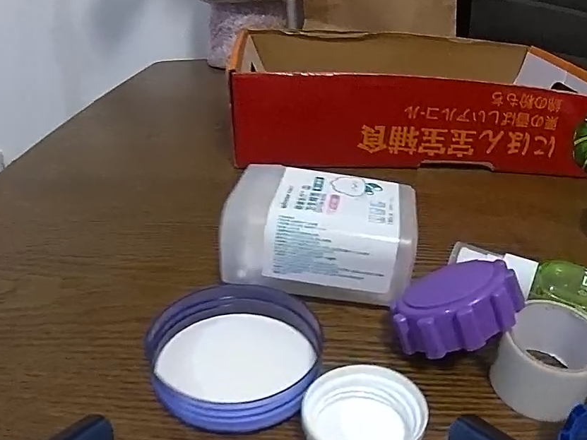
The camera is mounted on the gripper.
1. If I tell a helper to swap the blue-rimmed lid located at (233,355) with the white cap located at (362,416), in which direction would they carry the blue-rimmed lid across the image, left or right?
right
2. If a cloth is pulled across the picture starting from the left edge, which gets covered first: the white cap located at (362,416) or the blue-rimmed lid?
the blue-rimmed lid
